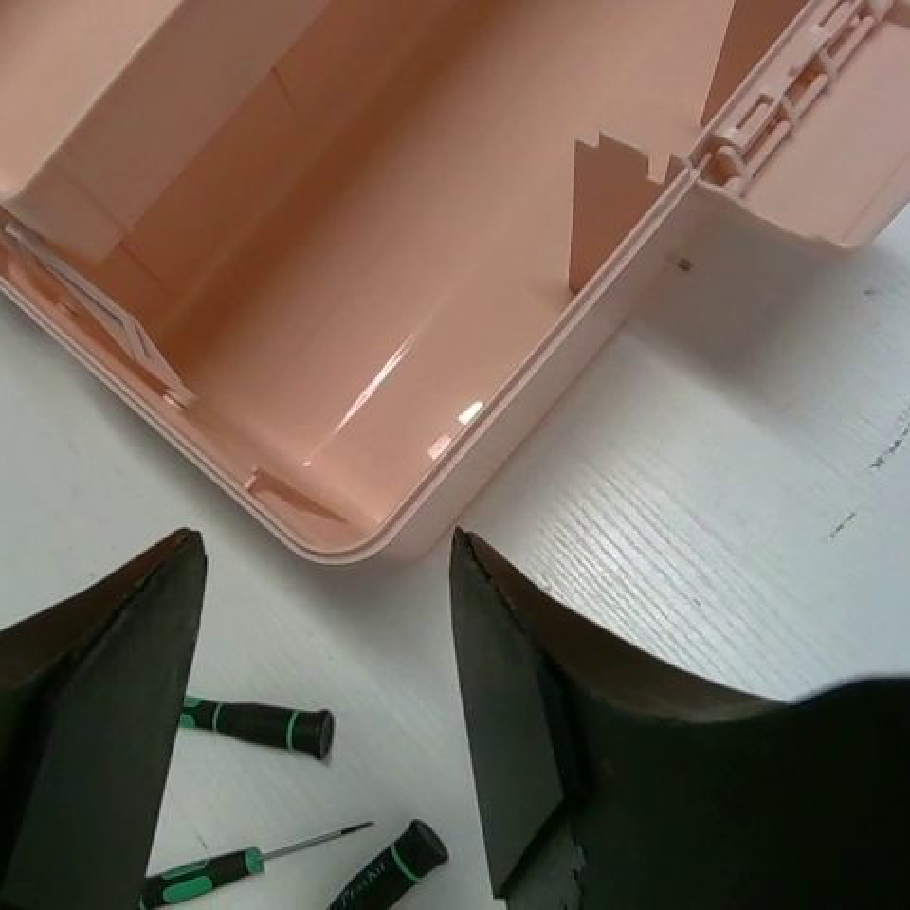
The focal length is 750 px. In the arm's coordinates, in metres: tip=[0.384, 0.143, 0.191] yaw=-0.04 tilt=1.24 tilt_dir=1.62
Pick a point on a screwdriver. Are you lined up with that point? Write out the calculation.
Screwdriver: pixel (194, 880)
Where the gripper would land if lowered straight down: (441, 643)
Error right in the picture ≈ -0.101 m
Error up in the picture ≈ -0.093 m
Picture right, in the arm's axes = (cos(yaw), sin(yaw)) = (cos(-0.04), sin(-0.04)) = (0.999, -0.040)
Picture up, in the arm's axes = (-sin(yaw), cos(yaw)) = (0.040, 0.999)
Move = error right × picture right + error up × picture up = -0.101 × (0.999, -0.040) + (-0.093) × (0.040, 0.999) = (-0.105, -0.089) m
Target = tip + move = (0.384, 0.143) + (-0.105, -0.089) = (0.279, 0.054) m
Distance to move = √((-0.105)² + (-0.089)²) = 0.138 m
Lined up (within 0.02 m)? 0.138 ≥ 0.02, so no
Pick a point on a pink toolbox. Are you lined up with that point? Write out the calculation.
Pink toolbox: pixel (338, 236)
Where the gripper would land if lowered straight down: (441, 643)
Error right in the picture ≈ -0.045 m
Error up in the picture ≈ 0.201 m
Picture right, in the arm's axes = (cos(yaw), sin(yaw)) = (cos(-0.04), sin(-0.04)) = (0.999, -0.040)
Picture up, in the arm's axes = (-sin(yaw), cos(yaw)) = (0.040, 0.999)
Move = error right × picture right + error up × picture up = -0.045 × (0.999, -0.040) + 0.201 × (0.040, 0.999) = (-0.037, 0.203) m
Target = tip + move = (0.384, 0.143) + (-0.037, 0.203) = (0.347, 0.346) m
Distance to move = √((-0.037)² + 0.203²) = 0.206 m
Lined up (within 0.02 m)? 0.206 ≥ 0.02, so no
